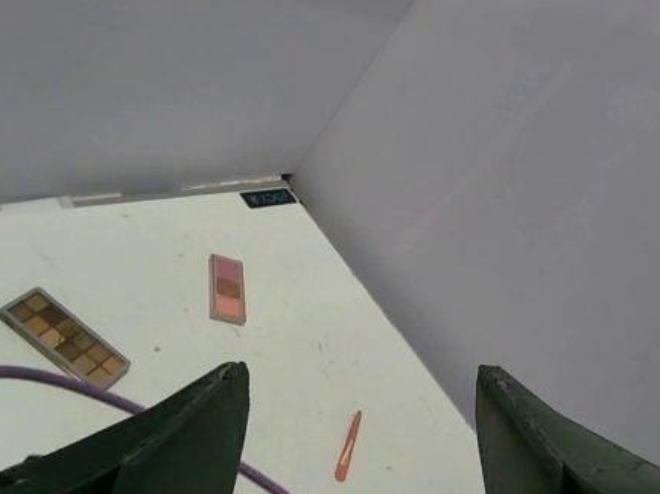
The real width of the brown eyeshadow palette at x=38, y=318 is roughly 5.1 cm.
The depth of the multicolour palette at x=228, y=306 is 78.5 cm.
The physical length of the brown eyeshadow palette at x=38, y=318 comes to roughly 13.1 cm.
